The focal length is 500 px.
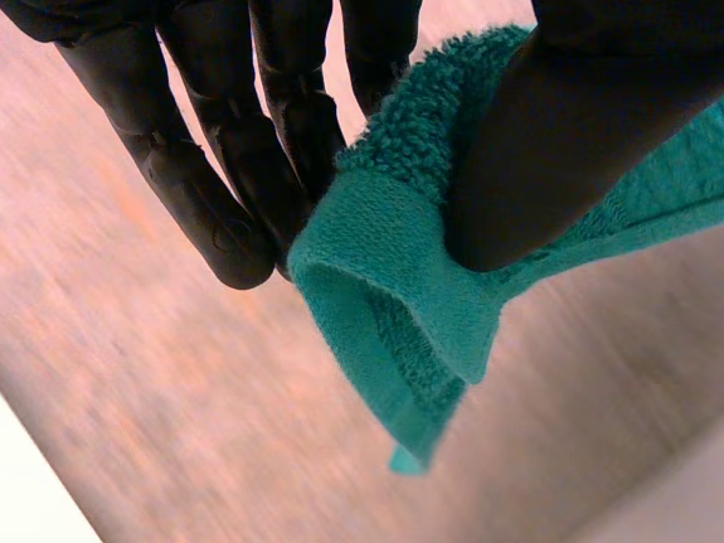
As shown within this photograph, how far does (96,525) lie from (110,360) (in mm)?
180

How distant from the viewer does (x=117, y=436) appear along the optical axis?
0.526 m

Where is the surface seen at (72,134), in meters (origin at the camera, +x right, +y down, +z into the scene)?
(-0.315, -0.149, 0.539)

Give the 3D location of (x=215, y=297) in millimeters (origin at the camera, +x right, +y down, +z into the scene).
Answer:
(-159, 29, 537)

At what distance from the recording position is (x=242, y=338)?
537 millimetres

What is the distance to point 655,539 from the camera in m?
0.476

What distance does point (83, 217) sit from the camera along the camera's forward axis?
1.751ft

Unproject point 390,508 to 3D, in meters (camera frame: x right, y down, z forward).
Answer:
(0.032, 0.263, 0.538)

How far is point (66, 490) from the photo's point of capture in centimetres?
52.3

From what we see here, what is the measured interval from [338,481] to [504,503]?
0.189 m

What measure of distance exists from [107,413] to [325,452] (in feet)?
0.785

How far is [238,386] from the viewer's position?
534mm

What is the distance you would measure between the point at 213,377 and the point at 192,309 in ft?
0.254

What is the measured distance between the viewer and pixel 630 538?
0.498 meters

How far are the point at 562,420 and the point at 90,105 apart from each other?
24.87 inches

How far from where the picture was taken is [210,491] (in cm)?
52.8

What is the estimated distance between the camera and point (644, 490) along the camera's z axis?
54.6cm

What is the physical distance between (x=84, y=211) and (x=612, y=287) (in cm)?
59.8
